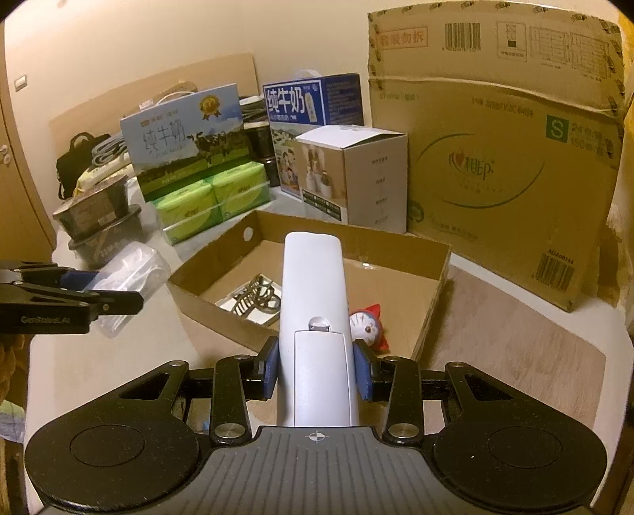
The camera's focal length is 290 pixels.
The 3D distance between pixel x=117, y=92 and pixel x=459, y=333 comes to 1835 mm.
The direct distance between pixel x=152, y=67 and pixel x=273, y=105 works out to 1325 mm.
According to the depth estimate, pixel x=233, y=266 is 495 mm from the camera.
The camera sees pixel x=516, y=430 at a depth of 49 mm.
